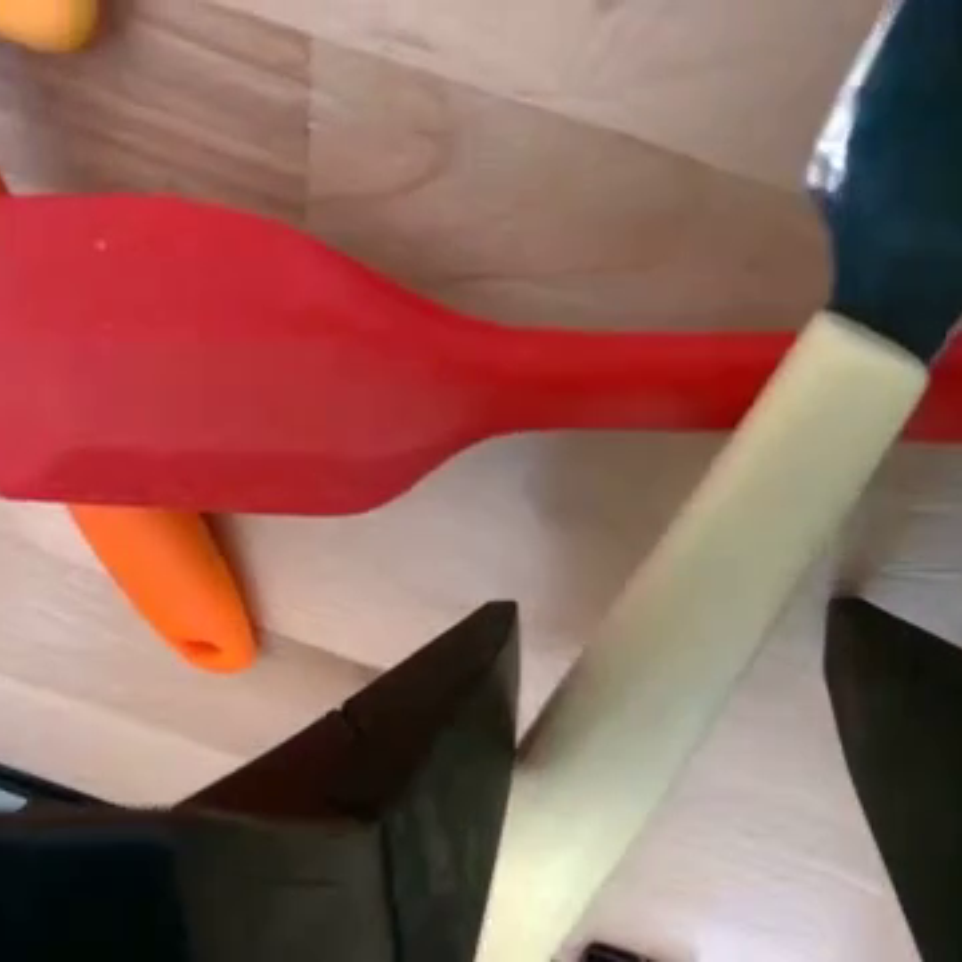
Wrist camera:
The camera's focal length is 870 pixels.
Question: Test item: indicate whether the red silicone spatula near [150, 356] is located left or right of the gripper.
Answer: The answer is left.

Question: Please tell me if, in the camera image, the end effector must shift up or down to be aimed at the red silicone spatula near [150, 356].
Answer: That's a move up.

Question: Determine the left-right offset of the cream knife handle near [631, 709] from the fingertips.
Answer: Probably 0.6 cm to the left.

